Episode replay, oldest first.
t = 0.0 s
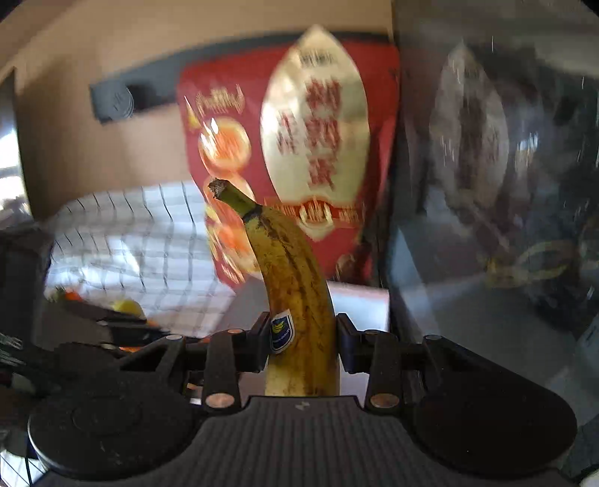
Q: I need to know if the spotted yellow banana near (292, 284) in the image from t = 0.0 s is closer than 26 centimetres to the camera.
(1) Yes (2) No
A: 1
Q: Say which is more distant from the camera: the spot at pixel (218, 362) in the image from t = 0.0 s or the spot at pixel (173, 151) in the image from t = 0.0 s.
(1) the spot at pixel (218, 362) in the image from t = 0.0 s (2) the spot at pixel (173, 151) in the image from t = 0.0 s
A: 2
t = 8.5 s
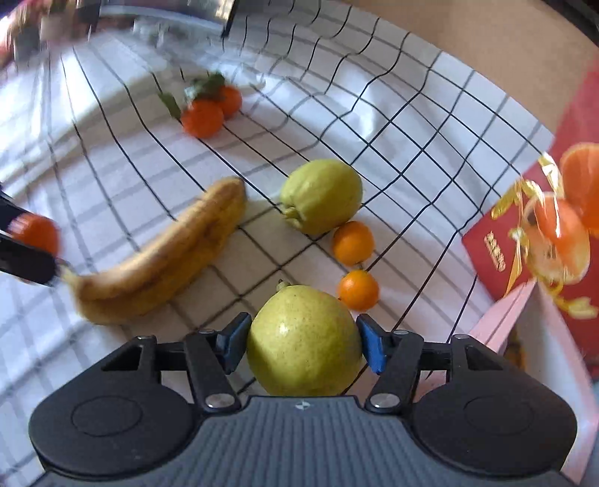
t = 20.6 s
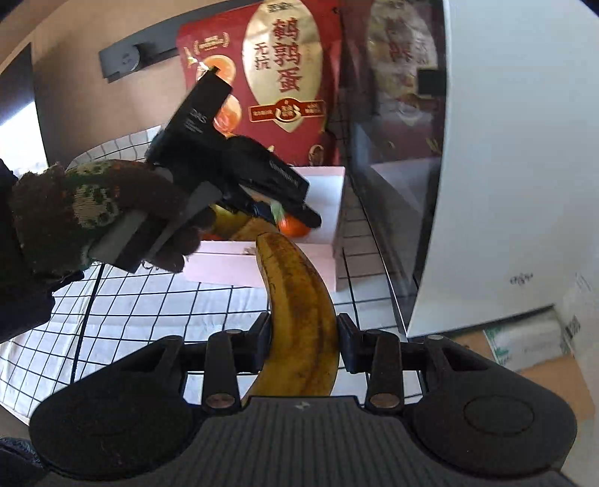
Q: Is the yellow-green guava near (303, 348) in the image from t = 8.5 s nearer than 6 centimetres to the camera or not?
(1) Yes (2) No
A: 2
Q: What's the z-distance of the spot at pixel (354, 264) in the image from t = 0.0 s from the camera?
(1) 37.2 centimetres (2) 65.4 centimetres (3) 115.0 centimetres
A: 1
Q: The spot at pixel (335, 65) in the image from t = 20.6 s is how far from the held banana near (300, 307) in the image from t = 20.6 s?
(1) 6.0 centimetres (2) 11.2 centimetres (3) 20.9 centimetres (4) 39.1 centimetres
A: 4
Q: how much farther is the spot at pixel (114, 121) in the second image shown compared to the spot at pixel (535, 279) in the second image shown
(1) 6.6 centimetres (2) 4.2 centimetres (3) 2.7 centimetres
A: 1
